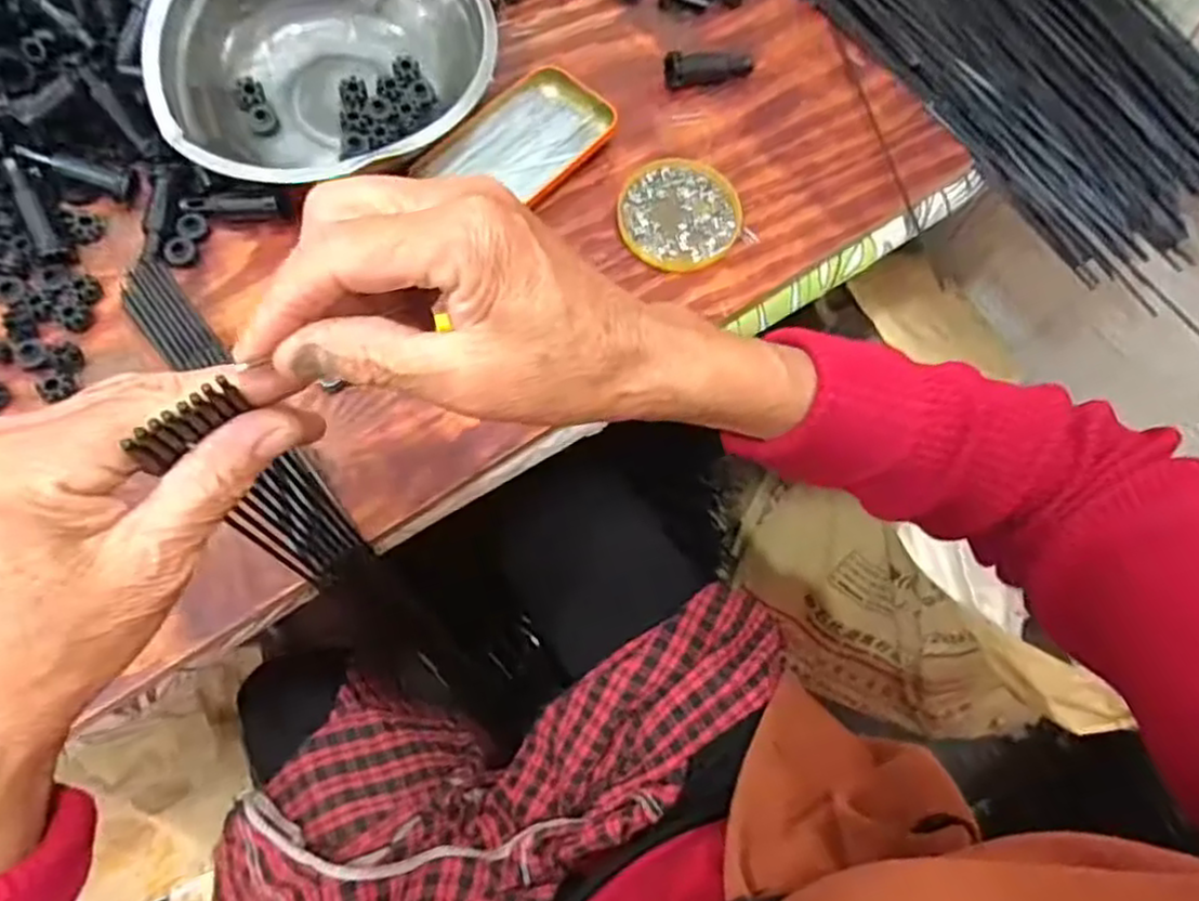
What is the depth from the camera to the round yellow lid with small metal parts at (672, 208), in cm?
52.6
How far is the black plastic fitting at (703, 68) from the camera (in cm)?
56.8
